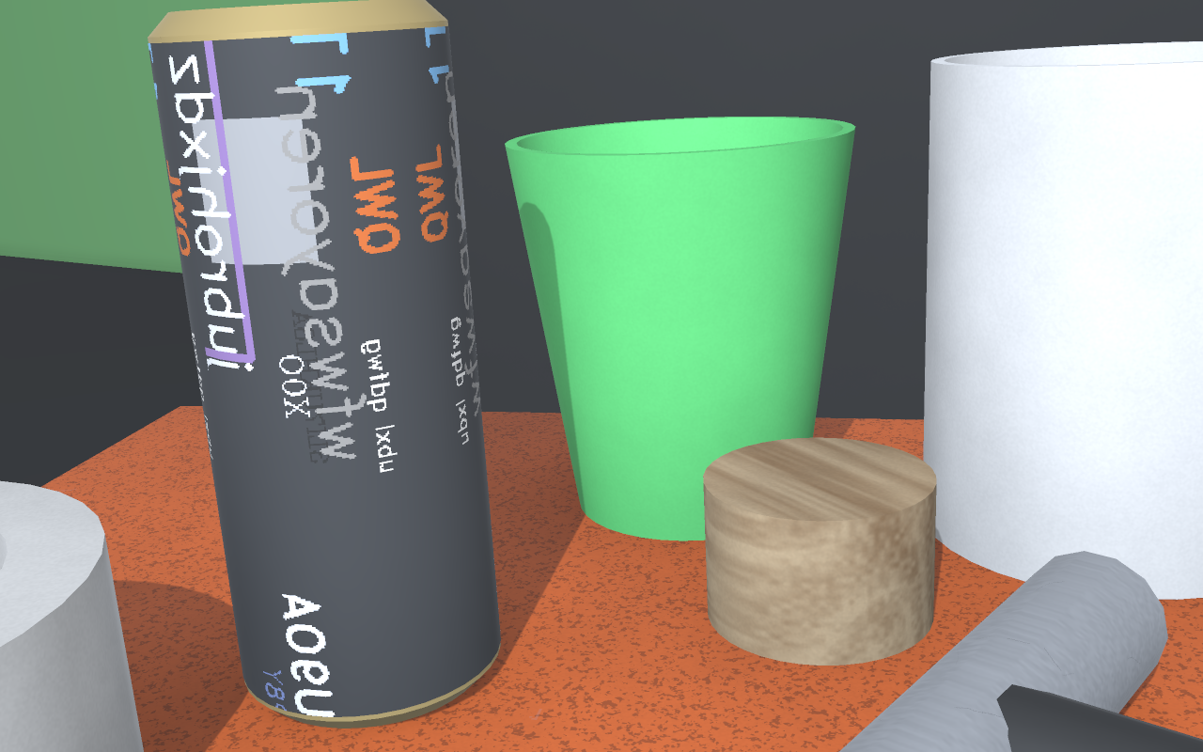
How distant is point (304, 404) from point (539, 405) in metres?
0.53

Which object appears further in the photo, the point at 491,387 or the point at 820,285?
the point at 491,387

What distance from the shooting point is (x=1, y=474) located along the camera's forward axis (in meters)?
2.32

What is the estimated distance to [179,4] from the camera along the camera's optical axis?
12.564 ft

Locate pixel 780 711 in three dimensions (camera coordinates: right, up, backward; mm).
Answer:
(34, -64, -240)

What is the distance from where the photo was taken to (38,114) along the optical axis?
14.269 feet

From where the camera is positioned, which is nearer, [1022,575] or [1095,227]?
[1095,227]

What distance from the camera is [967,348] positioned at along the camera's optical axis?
0.29 meters

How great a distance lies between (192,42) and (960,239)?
169mm

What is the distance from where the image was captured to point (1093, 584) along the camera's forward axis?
22.7 cm

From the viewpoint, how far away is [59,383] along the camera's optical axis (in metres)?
2.91

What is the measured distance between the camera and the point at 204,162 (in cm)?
21.2

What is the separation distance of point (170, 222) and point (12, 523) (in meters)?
4.14

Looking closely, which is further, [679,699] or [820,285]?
[820,285]

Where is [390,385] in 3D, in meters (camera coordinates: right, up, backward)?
(-0.037, -0.002, -0.223)

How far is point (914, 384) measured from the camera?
0.70 m

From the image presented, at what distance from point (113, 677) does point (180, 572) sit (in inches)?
4.33
